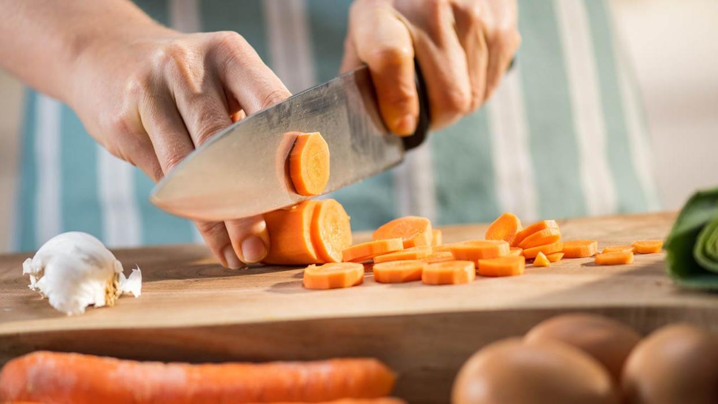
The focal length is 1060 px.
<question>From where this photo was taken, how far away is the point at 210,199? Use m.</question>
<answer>I'd say 0.568 meters.</answer>
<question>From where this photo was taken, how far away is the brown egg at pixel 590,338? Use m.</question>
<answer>I'd say 0.435 meters.</answer>
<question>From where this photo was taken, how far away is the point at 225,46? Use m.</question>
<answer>I'd say 0.629 meters.</answer>
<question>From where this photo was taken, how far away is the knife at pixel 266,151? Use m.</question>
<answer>I'd say 0.594 meters.</answer>
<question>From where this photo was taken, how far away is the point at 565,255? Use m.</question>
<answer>I'd say 0.604 meters.</answer>
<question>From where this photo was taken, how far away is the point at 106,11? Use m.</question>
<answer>I'd say 0.712 meters.</answer>
